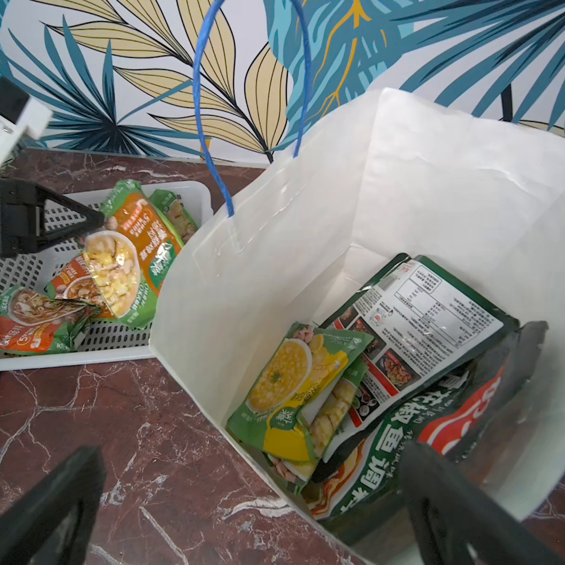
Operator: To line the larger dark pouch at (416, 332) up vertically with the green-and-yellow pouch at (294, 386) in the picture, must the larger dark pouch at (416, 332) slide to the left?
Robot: yes
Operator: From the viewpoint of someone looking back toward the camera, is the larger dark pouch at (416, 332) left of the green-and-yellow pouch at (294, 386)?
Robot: yes
